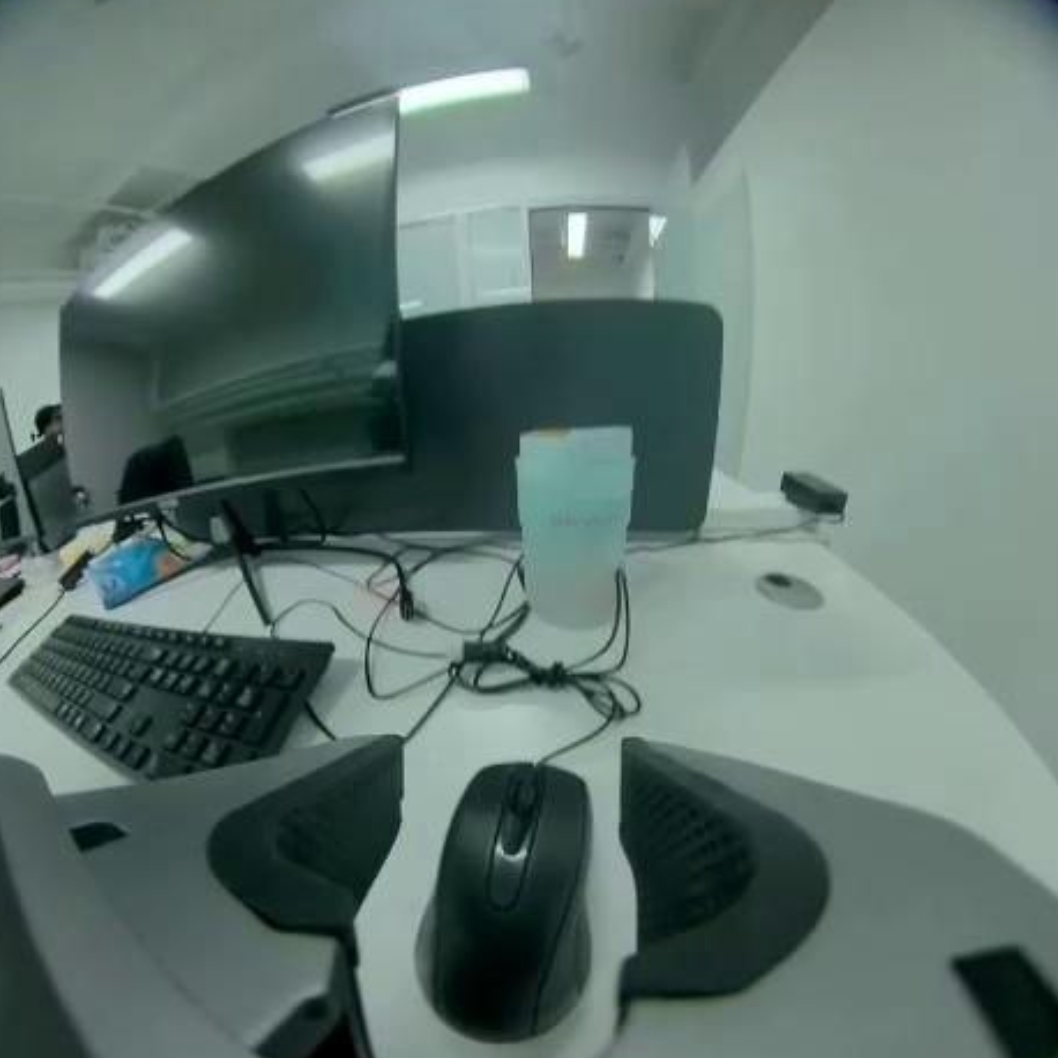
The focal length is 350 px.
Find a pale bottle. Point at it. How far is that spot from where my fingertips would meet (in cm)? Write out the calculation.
Where the fingertips would meet: pixel (485, 729), depth ≈ 10.7 cm
Pale bottle: pixel (571, 527), depth ≈ 22.1 cm
Ahead = object depth − fingertip depth = 22.1 − 10.7 = 11.4 cm
Right of the fingertips ≈ 4.8 cm
Down from the fingertips ≈ -7.7 cm
Straight-line distance = √(ahead² + right² + down²) = √(11.4² + 4.8² + (-7.7)²) = 14.6 cm
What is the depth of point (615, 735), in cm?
17.9
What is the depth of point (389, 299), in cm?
23.2
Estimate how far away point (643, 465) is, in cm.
35.2
